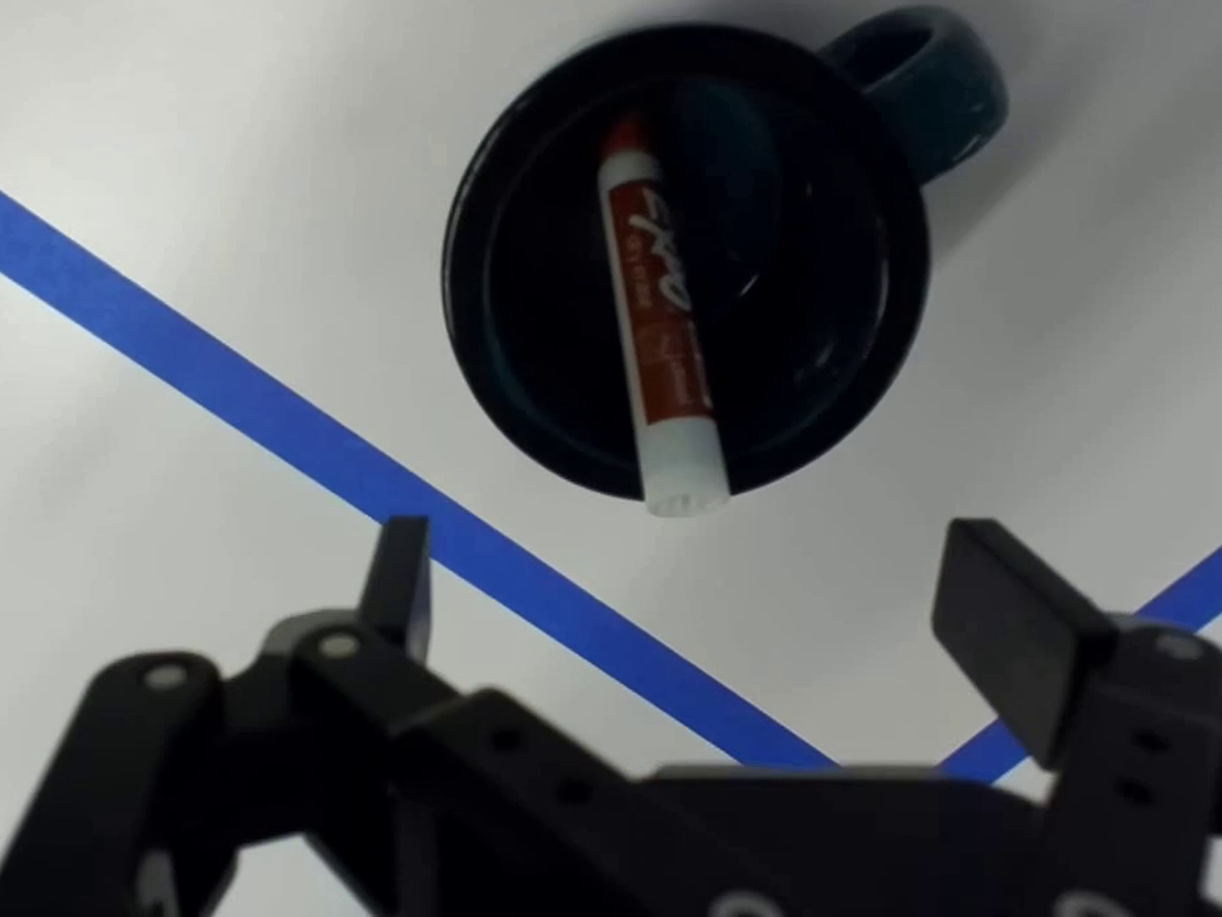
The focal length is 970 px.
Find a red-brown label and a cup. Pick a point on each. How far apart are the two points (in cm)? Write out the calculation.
Red-brown label: pixel (656, 286), depth ≈ 22.5 cm
Cup: pixel (808, 138), depth ≈ 20.9 cm
Difference in the image plane ≈ 4.2 cm
Depth difference = 22.5 − 20.9 = 1.6 cm
Straight-line distance = √(difference in the image plane² + depth difference²) = √(4.2² + 1.6²) = 4.5 cm
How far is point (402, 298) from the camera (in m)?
0.300
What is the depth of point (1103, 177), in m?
0.278
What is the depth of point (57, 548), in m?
0.346
